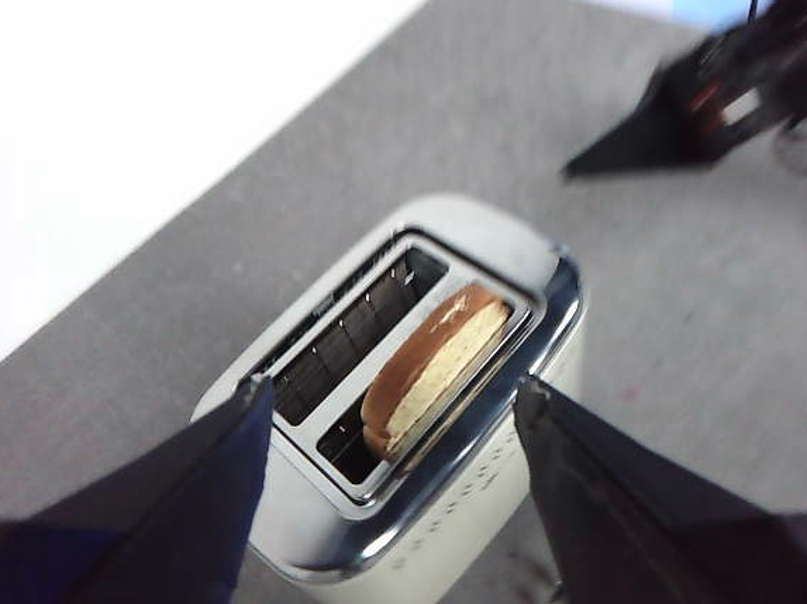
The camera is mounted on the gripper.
Along the gripper's pointing direction, how far is the fingertip plane from the toaster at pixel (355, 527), in millimeters? about 156 mm
Is the toaster positioned to the left or right of the gripper in this frame? left
Robot, how far forward along the gripper's axis is the bread from your fingertips, in millimeters? about 194 mm
If I wanted my jaws lined up with the bread, how far would I slide sideways, in millimeters? right: 17 mm
